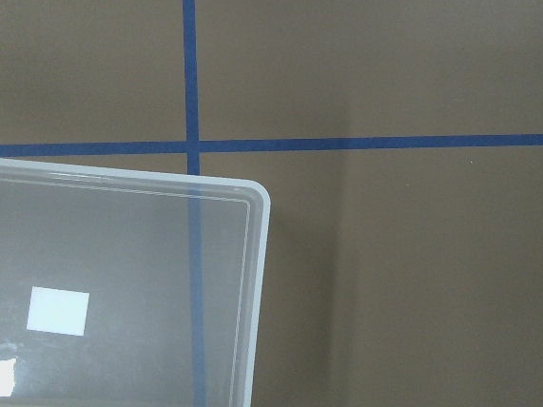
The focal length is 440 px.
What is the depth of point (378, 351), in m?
0.378
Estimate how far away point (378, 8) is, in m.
0.382
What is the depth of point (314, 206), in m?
0.375
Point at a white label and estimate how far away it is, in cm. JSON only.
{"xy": [58, 311], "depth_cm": 35.6}
